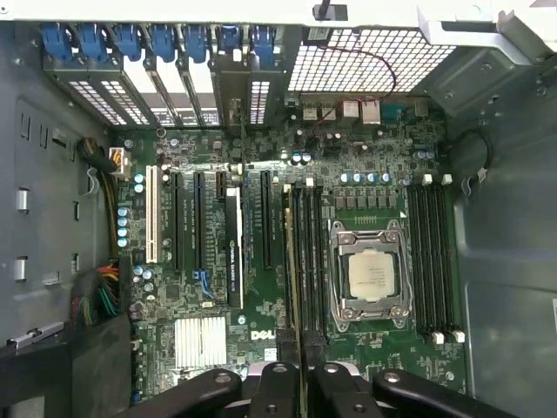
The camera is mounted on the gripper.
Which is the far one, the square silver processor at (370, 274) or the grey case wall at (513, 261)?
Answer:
The square silver processor
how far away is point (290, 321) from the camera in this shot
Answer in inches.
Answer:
12.5 in
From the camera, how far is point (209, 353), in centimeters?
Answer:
30.0 cm
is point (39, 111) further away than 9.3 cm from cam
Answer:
Yes
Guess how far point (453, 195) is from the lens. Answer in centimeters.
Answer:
34.5 cm
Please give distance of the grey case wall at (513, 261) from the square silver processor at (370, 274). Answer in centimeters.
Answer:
11.5 cm
